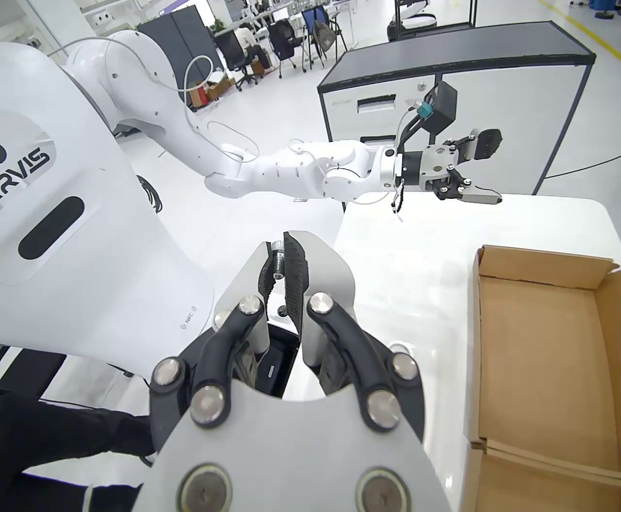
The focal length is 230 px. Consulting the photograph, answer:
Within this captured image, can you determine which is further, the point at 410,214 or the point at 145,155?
the point at 145,155

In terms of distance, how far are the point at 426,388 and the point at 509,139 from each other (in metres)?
0.78

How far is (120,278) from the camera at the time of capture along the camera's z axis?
0.29m

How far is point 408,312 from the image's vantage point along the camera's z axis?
452mm

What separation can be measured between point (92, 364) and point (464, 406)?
7.354 ft

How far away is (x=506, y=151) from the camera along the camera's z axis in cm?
69.5

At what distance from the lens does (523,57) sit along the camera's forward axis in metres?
0.51

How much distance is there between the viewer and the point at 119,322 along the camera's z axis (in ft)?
1.00

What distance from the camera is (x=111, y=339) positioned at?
30.4 cm

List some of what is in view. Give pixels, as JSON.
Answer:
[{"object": "small bolt", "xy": [278, 257]}]

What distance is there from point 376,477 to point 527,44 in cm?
97.5

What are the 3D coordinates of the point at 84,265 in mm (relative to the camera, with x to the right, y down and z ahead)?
(-228, 18, 244)

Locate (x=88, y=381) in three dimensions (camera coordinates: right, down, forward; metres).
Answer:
(-1.445, 0.918, 1.541)

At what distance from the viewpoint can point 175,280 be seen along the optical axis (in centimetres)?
36.8

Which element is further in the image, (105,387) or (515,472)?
(105,387)

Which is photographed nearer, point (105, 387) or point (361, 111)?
point (361, 111)

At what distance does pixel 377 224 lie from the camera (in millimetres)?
611

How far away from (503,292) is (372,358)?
507mm
